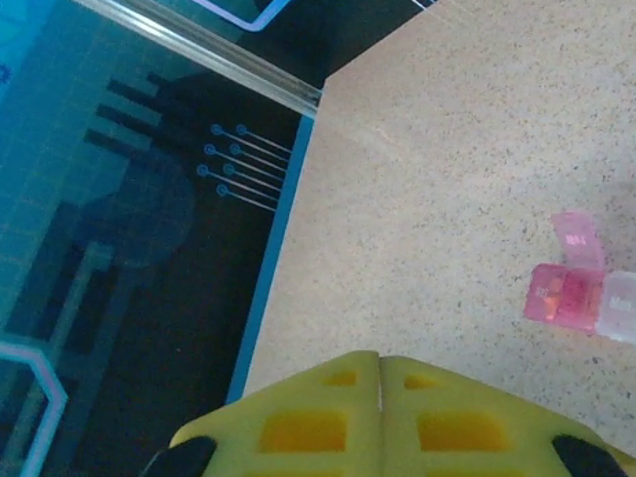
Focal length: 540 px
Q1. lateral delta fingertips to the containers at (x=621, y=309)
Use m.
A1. 0.142 metres to the right

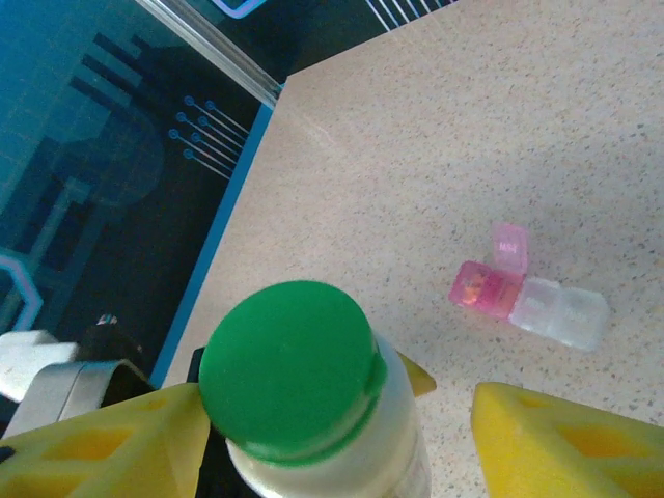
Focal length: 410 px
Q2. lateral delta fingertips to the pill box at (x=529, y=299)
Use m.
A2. 0.146 metres to the right

